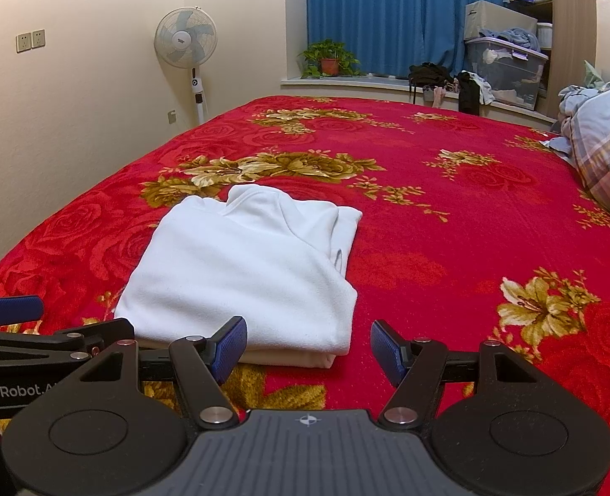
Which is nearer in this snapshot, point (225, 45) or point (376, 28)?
point (225, 45)

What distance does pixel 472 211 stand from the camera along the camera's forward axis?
1.687 feet

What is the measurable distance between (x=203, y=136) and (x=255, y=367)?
33.63 inches

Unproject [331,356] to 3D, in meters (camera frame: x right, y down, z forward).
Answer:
(0.023, 0.096, 0.265)

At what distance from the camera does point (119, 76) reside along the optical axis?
4.661 feet

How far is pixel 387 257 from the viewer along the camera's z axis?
39.9 cm

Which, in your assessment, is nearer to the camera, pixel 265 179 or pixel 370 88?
pixel 265 179

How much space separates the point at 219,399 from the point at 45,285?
0.46 m

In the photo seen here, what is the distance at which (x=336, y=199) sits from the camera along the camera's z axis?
0.54 meters

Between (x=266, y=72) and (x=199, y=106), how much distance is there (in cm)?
52.6

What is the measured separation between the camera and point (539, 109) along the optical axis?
5.395 feet

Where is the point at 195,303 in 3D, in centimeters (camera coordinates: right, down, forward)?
(-10.0, 5.1, 27.3)

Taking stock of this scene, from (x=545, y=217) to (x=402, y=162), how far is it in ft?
1.19

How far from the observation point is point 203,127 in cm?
103.1

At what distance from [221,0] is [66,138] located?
55.09 inches

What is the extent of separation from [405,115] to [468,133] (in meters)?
0.29

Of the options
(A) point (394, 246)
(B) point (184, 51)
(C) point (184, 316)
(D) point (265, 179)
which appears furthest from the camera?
(B) point (184, 51)

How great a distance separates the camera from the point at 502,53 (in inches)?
58.42

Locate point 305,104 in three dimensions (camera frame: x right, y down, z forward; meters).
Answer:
(-0.001, -0.648, 1.318)

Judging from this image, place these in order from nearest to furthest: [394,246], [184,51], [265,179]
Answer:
[394,246] → [265,179] → [184,51]

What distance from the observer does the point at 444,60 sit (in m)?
2.09

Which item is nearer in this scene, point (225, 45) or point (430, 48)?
point (225, 45)

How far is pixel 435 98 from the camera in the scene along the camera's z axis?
175.1 centimetres
